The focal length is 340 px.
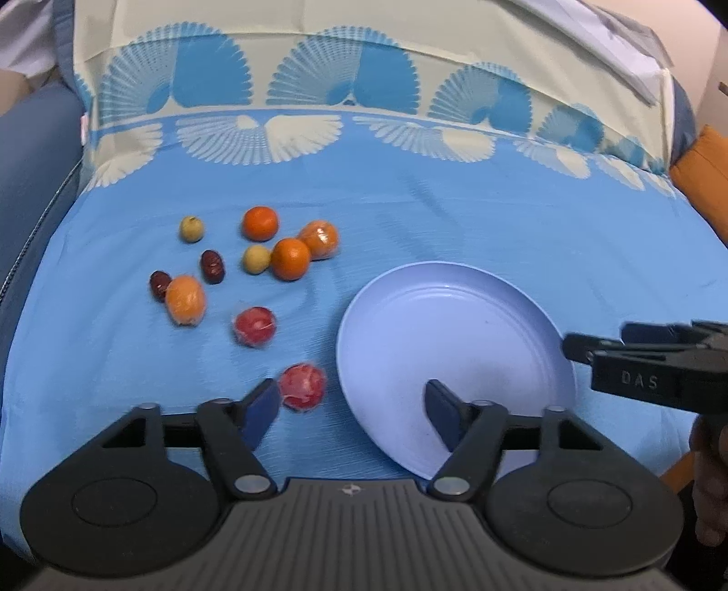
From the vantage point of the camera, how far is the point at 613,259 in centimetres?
39.8

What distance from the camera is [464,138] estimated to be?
1.846ft

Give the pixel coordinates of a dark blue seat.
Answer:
(32,159)

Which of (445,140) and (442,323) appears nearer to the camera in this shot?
(442,323)

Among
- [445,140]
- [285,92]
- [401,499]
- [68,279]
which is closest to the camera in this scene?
[401,499]

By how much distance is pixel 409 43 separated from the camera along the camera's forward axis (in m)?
0.467

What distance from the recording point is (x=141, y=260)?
29.5 centimetres

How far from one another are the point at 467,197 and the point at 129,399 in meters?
0.448

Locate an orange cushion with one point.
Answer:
[705,182]

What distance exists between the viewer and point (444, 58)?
498 millimetres

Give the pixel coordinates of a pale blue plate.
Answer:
(455, 346)

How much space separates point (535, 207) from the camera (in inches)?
17.60

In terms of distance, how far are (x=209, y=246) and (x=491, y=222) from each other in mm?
337

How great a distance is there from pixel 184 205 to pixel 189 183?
0.170ft

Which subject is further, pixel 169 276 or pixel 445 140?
pixel 445 140

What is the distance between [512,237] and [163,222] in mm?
419

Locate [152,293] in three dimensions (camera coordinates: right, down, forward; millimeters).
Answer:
(-181, -9, 265)

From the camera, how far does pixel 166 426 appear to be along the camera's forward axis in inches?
3.13

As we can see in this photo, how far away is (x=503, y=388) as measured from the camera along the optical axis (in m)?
0.252

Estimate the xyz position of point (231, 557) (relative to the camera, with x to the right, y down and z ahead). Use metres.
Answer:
(-0.019, 0.040, 0.040)
